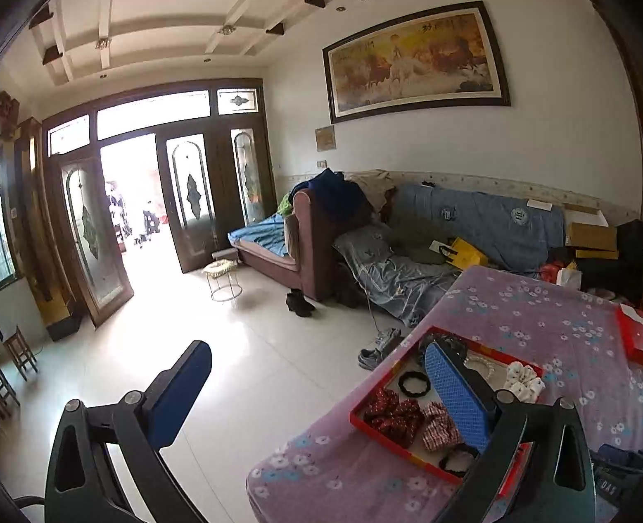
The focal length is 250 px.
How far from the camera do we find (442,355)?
0.301ft

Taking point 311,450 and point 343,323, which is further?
point 343,323

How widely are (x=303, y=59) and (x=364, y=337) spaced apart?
10.818ft

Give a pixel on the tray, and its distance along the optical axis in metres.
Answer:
(387, 432), 0.272 metres

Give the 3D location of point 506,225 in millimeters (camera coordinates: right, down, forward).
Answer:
(1251, -256, 1381)

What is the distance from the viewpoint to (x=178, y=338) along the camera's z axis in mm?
1785

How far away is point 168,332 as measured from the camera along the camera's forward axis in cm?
185.8

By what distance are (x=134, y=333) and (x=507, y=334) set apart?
2.628m

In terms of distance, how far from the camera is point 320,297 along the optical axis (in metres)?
2.110

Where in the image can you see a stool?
(222,277)

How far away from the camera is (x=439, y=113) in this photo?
1703 mm

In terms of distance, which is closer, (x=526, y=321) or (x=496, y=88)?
(x=526, y=321)

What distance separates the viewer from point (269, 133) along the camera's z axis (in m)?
3.501

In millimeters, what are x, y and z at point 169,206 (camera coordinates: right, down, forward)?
(-1967, -723, 2813)

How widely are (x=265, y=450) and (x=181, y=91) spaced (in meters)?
3.940

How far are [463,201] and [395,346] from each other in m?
1.162

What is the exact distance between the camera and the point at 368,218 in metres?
2.111

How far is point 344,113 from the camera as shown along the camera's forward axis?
95.39 inches

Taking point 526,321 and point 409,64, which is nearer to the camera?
point 526,321
